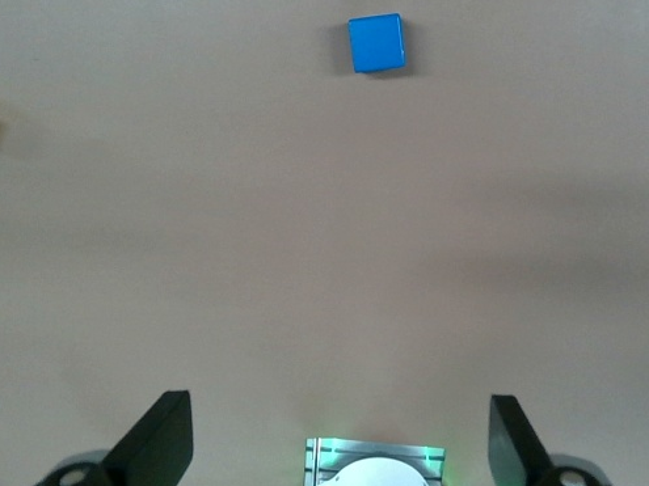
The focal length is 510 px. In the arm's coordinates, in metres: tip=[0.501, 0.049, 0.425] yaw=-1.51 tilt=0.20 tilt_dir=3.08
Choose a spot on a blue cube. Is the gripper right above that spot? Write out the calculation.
Blue cube: pixel (376, 41)
Where the gripper would land: (374, 157)
Error right in the picture ≈ 0.005 m
Error up in the picture ≈ 0.123 m
Picture right, in the arm's axes = (cos(yaw), sin(yaw)) = (cos(-1.51), sin(-1.51)) = (0.061, -0.998)
Picture up, in the arm's axes = (-sin(yaw), cos(yaw)) = (0.998, 0.061)
Move = error right · picture right + error up · picture up = 0.005 · (0.061, -0.998) + 0.123 · (0.998, 0.061) = (0.123, 0.003) m
Goal = tip + move = (0.501, 0.049) + (0.123, 0.003) = (0.624, 0.052) m
Length of the move = √(0.123² + 0.003²) = 0.123 m
Lined up (within 0.02 m)? 0.123 ≥ 0.02, so no
